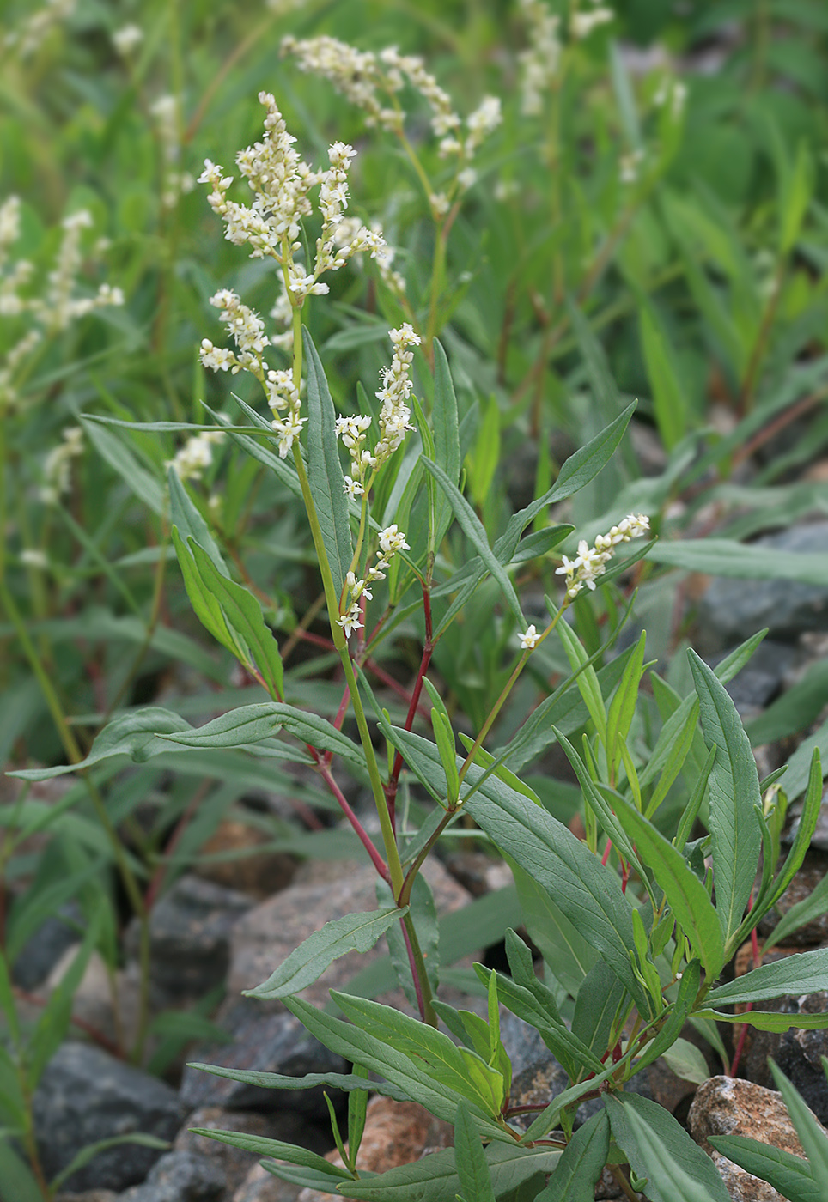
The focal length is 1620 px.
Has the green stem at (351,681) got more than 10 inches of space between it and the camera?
yes
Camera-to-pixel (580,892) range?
around 19.7 inches
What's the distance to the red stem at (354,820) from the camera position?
around 20.3 inches
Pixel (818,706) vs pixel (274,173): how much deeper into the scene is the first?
around 7.3 inches
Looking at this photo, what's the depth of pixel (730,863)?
around 19.7 inches
